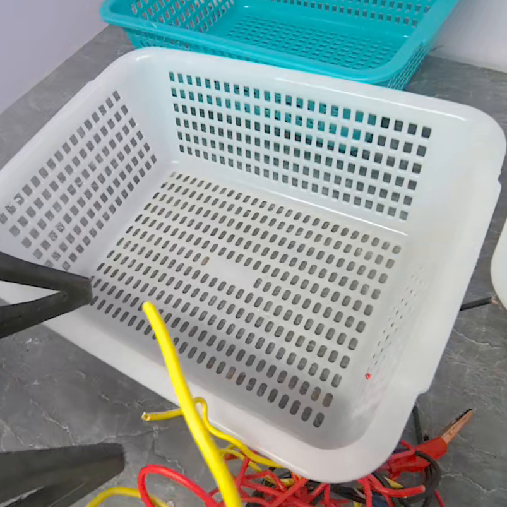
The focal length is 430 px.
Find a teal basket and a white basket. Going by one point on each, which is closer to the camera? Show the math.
Teal basket: pixel (338, 7), depth ≈ 54.3 cm
White basket: pixel (278, 201), depth ≈ 42.1 cm
Depths: 42.1 < 54.3
Closer to the camera: white basket
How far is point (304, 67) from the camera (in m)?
0.355
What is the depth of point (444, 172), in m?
0.321
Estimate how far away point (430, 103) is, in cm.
30.7
